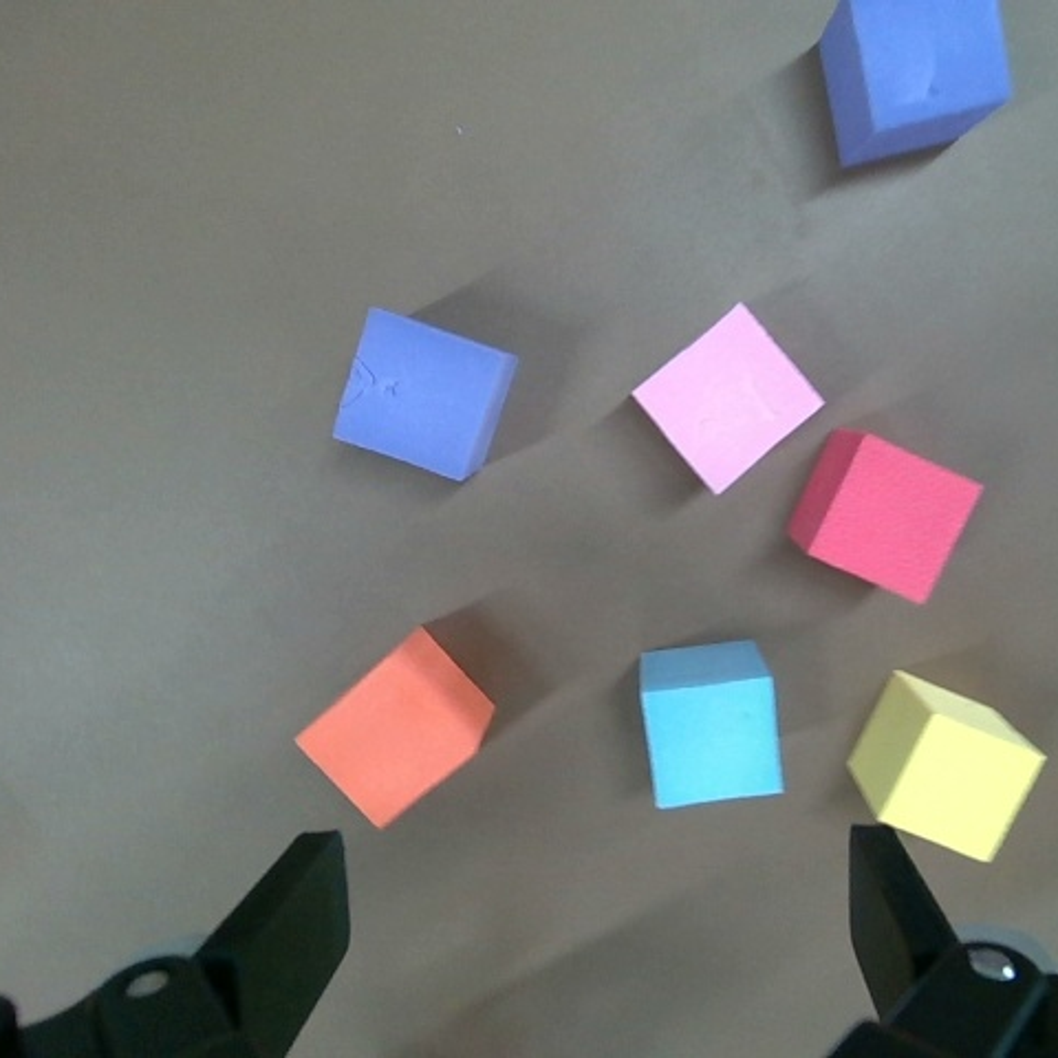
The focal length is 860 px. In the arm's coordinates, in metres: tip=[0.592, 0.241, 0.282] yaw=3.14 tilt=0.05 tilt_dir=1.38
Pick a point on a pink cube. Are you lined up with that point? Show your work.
Pink cube: pixel (730, 395)
Spot straight below the gripper: (633, 557)
Error right in the image ≈ 0.045 m
Error up in the image ≈ 0.083 m
Image right, in the arm's axes = (cos(yaw), sin(yaw)) = (cos(3.14), sin(3.14)) = (-1.000, 0.002)
Image up, in the arm's axes = (-sin(yaw), cos(yaw)) = (-0.002, -1.000)
Move = error right × image right + error up × image up = 0.045 × (-1.000, 0.002) + 0.083 × (-0.002, -1.000) = (-0.045, -0.083) m
Goal = tip + move = (0.592, 0.241) + (-0.045, -0.083) = (0.547, 0.158) m
Length of the move = √((-0.045)² + (-0.083)²) = 0.094 m
Lined up (within 0.02 m)? 0.094 ≥ 0.02, so no
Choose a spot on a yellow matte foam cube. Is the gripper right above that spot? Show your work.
Yellow matte foam cube: pixel (942, 770)
Spot straight below the gripper: (633, 557)
Error right in the image ≈ 0.147 m
Error up in the image ≈ -0.095 m
Image right, in the arm's axes = (cos(yaw), sin(yaw)) = (cos(3.14), sin(3.14)) = (-1.000, 0.002)
Image up, in the arm's axes = (-sin(yaw), cos(yaw)) = (-0.002, -1.000)
Move = error right × image right + error up × image up = 0.147 × (-1.000, 0.002) + (-0.095) × (-0.002, -1.000) = (-0.147, 0.095) m
Goal = tip + move = (0.592, 0.241) + (-0.147, 0.095) = (0.445, 0.336) m
Length of the move = √((-0.147)² + 0.095²) = 0.175 m
Lined up (within 0.02 m)? 0.175 ≥ 0.02, so no
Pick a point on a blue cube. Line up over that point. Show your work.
Blue cube: pixel (426, 391)
Spot straight below the gripper: (633, 557)
Error right in the image ≈ -0.087 m
Error up in the image ≈ 0.087 m
Image right, in the arm's axes = (cos(yaw), sin(yaw)) = (cos(3.14), sin(3.14)) = (-1.000, 0.002)
Image up, in the arm's axes = (-sin(yaw), cos(yaw)) = (-0.002, -1.000)
Move = error right × image right + error up × image up = -0.087 × (-1.000, 0.002) + 0.087 × (-0.002, -1.000) = (0.087, -0.087) m
Goal = tip + move = (0.592, 0.241) + (0.087, -0.087) = (0.679, 0.154) m
Length of the move = √(0.087² + (-0.087)²) = 0.123 m
Lined up before moving (within 0.02 m)? 0.123 ≥ 0.02, so no
